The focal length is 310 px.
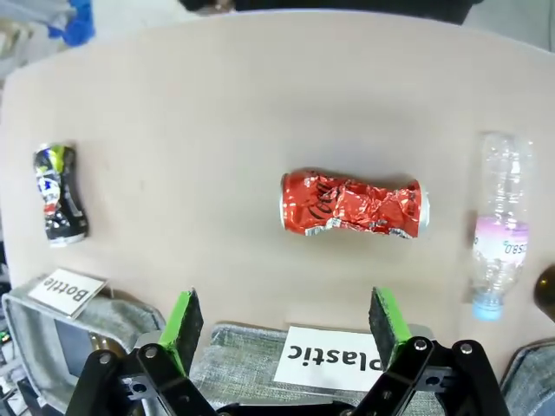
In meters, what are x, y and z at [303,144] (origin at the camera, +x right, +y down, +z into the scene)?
(0.025, -0.067, 0.295)

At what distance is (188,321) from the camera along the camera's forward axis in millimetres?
122

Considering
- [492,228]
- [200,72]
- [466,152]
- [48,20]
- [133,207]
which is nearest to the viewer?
[492,228]

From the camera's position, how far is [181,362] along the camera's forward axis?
10.3 centimetres

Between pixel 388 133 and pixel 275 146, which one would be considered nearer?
pixel 388 133

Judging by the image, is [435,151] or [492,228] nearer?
[492,228]

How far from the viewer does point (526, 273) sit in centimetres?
25.6

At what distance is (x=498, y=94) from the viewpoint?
23.8 cm

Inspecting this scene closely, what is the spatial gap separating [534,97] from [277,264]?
0.323 metres

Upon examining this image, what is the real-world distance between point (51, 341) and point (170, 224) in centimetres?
36.3

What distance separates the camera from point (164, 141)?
1.084ft

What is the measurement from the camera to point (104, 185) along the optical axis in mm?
362

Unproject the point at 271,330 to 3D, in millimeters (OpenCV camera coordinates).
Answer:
(-6, 128, 334)

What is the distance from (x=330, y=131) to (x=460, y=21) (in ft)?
0.606

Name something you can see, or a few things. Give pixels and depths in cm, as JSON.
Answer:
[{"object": "crushed red can", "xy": [351, 204], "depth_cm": 25.4}, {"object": "dark can", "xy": [60, 193], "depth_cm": 33.7}]

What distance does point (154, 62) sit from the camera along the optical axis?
1.044 feet

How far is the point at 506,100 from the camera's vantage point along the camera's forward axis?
0.237 m

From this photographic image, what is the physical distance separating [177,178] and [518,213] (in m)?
0.361
